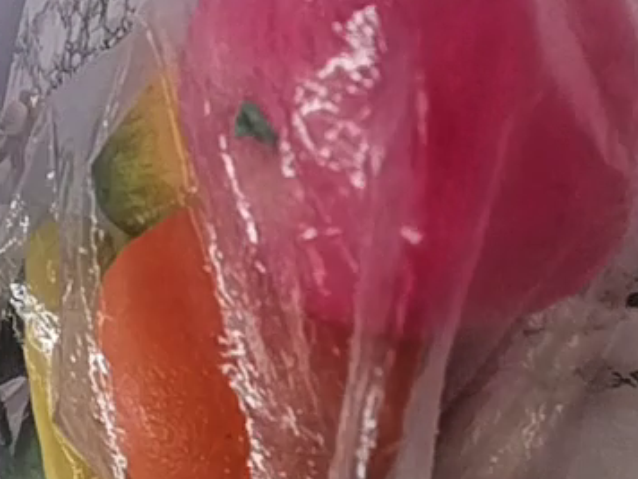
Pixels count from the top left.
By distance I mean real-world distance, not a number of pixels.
direct distance the spot at [637, 365]–the spot at [506, 476] - 3.9 centimetres
closer to viewer the spot at [520, 178] vs the spot at [506, 476] - the spot at [520, 178]
the spot at [637, 365] camera range - 10.2 centimetres
